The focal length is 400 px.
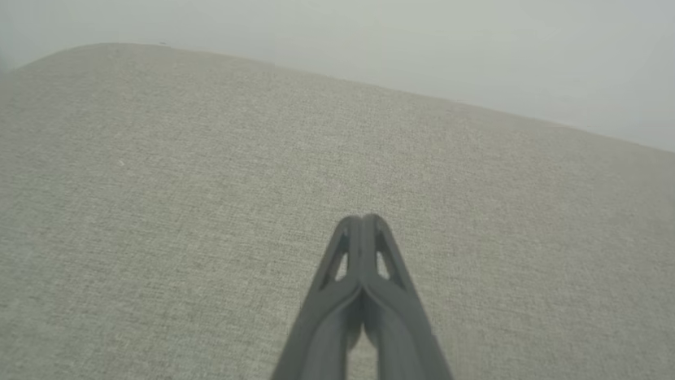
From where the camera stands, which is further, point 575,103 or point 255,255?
point 575,103

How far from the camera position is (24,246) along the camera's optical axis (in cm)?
22.0

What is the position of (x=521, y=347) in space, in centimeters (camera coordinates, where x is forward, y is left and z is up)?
(20.1, -9.9, -8.4)

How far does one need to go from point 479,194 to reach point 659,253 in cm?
13.8

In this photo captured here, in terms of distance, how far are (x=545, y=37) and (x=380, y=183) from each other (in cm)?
44.1

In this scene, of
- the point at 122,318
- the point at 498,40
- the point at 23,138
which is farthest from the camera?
the point at 498,40

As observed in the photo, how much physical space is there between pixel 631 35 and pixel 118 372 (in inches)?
27.61

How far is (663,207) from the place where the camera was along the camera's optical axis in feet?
1.030

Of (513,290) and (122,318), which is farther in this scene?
(513,290)

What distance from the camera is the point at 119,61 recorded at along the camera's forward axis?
1.412 feet

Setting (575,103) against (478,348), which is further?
(575,103)

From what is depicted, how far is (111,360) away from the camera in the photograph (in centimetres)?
17.9

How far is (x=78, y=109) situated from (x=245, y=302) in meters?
0.242

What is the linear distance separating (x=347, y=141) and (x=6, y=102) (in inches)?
11.12

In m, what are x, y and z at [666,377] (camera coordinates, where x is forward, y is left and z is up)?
(0.193, -0.181, -0.103)

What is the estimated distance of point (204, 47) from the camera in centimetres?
66.6

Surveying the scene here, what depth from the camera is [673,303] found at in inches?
9.04

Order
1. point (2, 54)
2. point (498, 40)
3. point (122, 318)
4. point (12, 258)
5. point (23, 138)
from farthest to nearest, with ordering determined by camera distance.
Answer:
point (2, 54), point (498, 40), point (23, 138), point (12, 258), point (122, 318)

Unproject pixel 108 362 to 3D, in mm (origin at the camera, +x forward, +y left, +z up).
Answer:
(178, 99, -75)

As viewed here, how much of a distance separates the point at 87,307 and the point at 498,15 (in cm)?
58.8

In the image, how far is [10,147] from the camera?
28.9 cm

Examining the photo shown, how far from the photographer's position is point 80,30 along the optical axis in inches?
27.30

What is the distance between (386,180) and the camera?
29.6cm
